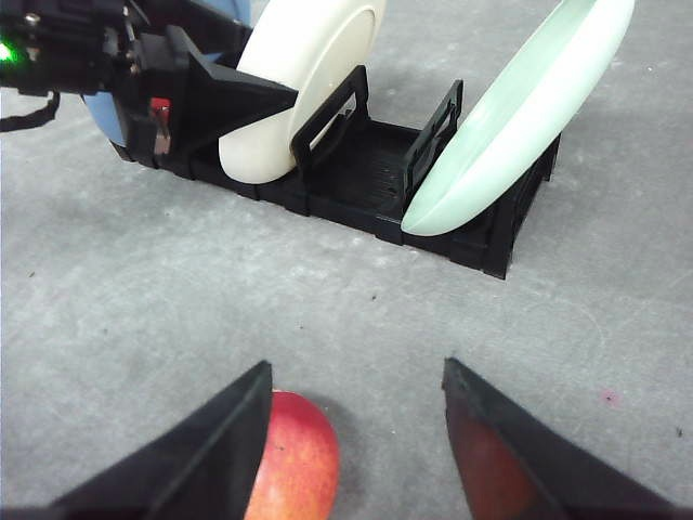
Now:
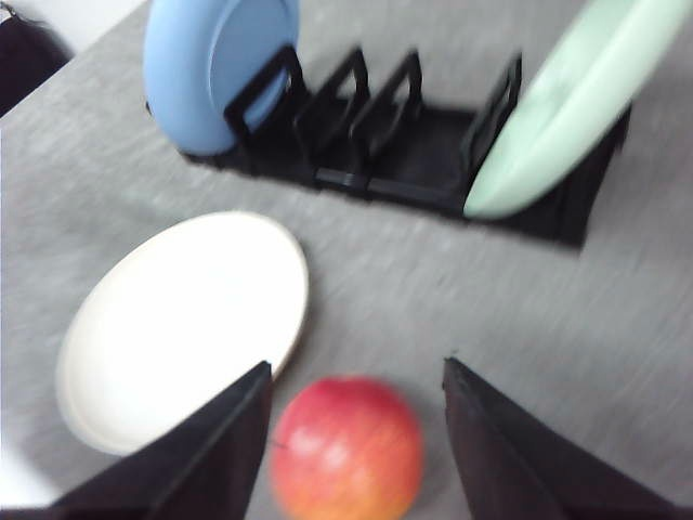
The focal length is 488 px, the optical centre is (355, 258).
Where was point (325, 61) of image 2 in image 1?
hidden
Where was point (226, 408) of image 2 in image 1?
on the gripper
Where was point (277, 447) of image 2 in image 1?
hidden
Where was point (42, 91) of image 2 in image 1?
hidden
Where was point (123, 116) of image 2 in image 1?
hidden
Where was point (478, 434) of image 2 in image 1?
on the gripper
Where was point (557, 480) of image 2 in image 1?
on the gripper
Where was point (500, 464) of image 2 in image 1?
on the gripper
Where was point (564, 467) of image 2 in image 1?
on the gripper
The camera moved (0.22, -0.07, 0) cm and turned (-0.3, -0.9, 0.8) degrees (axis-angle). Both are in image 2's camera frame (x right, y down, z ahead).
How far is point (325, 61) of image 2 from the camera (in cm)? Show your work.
Same point in image 1: hidden, so can't triangulate
Estimated depth: about 56.4 cm
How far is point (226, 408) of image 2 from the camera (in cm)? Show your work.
Same point in image 1: it moves with the camera, so can't triangulate
Estimated depth: about 9.7 cm
